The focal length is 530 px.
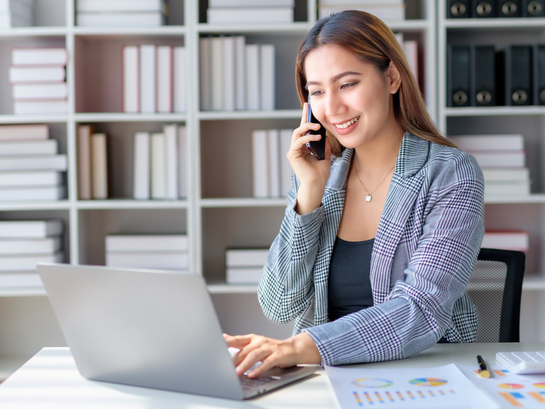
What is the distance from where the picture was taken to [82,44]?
7.77 ft

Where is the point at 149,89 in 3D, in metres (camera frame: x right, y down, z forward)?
(-0.52, -0.49, 2.23)

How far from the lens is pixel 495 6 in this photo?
7.06 feet

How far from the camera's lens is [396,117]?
1387mm

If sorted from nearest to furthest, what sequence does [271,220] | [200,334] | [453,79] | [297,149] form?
[200,334] < [297,149] < [453,79] < [271,220]

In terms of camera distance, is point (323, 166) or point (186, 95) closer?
point (323, 166)

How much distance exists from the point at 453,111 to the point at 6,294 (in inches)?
78.4

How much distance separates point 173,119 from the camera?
7.26 feet

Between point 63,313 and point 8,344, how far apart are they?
6.68 feet

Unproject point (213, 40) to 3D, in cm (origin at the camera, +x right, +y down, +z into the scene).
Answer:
(-25, -69, 221)

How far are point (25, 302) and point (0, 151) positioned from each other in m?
0.76

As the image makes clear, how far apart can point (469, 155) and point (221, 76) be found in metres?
1.27

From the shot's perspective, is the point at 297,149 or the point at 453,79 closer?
the point at 297,149

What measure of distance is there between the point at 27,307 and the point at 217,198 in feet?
3.55

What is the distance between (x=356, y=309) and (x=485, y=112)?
1.25 m

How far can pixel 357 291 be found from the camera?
128 cm

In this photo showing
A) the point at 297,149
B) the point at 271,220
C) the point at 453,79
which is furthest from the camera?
the point at 271,220

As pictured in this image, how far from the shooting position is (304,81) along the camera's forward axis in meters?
1.45

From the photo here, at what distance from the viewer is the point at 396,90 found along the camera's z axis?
1.34 meters

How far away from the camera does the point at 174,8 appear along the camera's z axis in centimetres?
244

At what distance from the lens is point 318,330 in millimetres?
903

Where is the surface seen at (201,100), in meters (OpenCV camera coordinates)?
(-0.30, -0.44, 2.25)
